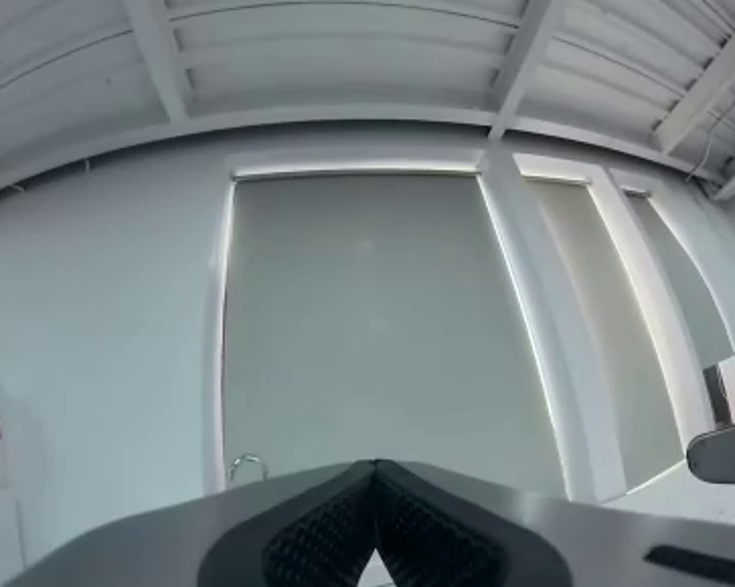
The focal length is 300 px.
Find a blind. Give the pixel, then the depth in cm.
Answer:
[377, 306], 144.3 cm

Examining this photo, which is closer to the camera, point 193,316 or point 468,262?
point 193,316

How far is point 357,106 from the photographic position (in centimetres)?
156.7

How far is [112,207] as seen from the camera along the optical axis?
138.2cm

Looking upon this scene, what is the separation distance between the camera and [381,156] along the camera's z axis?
5.711ft

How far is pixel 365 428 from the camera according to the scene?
120.2cm

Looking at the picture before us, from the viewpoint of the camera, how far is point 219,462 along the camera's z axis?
106.4 centimetres

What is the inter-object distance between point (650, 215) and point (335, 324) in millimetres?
2806

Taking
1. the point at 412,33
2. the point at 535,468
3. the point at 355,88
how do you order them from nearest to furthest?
1. the point at 535,468
2. the point at 412,33
3. the point at 355,88

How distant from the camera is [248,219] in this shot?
1592 millimetres

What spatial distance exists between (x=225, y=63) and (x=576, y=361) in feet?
7.707

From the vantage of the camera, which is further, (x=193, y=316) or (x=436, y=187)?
(x=436, y=187)

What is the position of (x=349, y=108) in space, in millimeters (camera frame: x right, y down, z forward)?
(-104, -1029, 1569)

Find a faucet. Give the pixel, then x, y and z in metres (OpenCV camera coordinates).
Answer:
(248, 458), at (-0.400, 0.542, 0.892)

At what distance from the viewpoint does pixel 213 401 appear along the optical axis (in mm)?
1136

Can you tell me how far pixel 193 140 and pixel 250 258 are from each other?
89.0cm

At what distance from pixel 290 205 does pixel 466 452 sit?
153.5 centimetres

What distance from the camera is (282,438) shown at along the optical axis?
3.788ft

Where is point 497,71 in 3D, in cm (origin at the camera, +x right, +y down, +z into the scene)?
(77.7, -137.1, 157.7)
